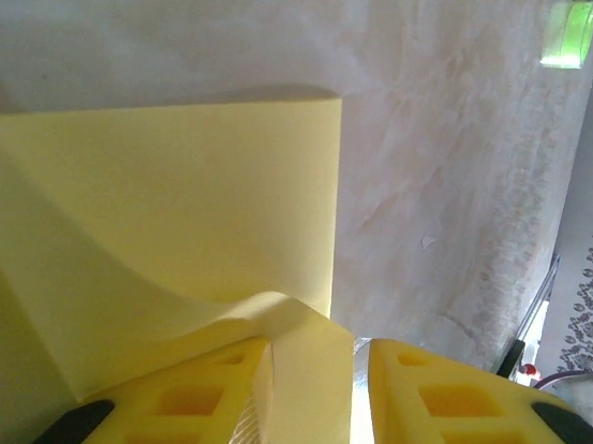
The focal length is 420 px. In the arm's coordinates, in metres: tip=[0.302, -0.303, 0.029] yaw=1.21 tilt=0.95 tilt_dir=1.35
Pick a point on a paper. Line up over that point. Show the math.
Paper: at (175, 191)
Going straight down, the gripper lands at: (280, 339)
Gap right in the picture ≈ -0.022 m
Gap up in the picture ≈ 0.042 m
Picture right, in the arm's axes = (cos(yaw), sin(yaw)) = (cos(1.21), sin(1.21)) = (0.353, 0.936)
Picture up, in the arm's axes = (-sin(yaw), cos(yaw)) = (-0.936, 0.353)
Move = gap right * picture right + gap up * picture up = -0.022 * (0.353, 0.936) + 0.042 * (-0.936, 0.353) = (-0.047, -0.006) m
Goal = tip + move = (0.302, -0.303) + (-0.047, -0.006) = (0.255, -0.309) m
Length of the move = sqrt((-0.047)^2 + (-0.006)^2) = 0.047 m
Lined up already (within 0.02 m)? 0.047 >= 0.02, so no
